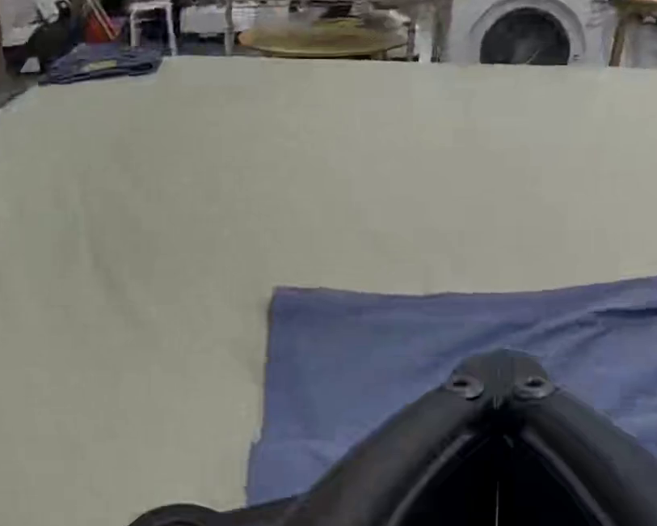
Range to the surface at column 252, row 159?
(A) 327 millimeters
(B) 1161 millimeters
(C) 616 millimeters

C

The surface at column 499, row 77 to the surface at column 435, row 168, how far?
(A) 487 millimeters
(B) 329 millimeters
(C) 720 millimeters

A

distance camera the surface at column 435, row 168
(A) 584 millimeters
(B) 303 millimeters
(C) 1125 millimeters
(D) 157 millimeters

A

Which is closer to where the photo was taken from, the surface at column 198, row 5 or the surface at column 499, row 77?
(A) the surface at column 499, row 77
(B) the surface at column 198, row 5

A

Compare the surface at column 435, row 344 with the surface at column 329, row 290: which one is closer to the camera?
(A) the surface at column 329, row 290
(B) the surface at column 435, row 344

B

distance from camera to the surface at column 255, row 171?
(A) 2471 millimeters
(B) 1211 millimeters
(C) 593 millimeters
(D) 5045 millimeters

C

